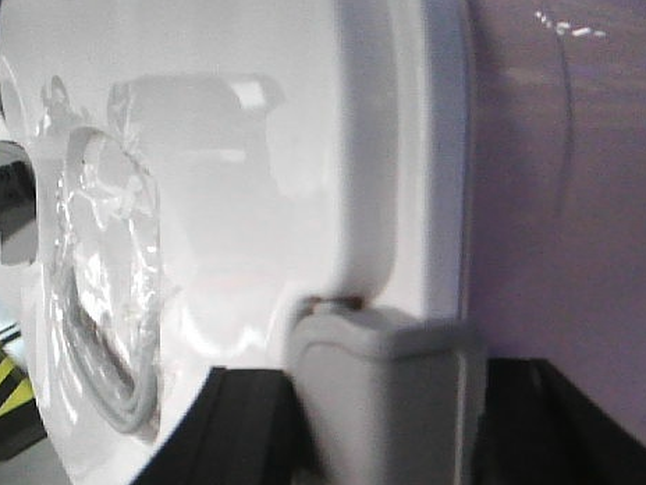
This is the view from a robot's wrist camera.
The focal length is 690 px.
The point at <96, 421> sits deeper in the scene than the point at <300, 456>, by 143 millimeters.
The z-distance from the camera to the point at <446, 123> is 103 millimeters.
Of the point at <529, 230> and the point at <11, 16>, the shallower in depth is the point at <529, 230>.
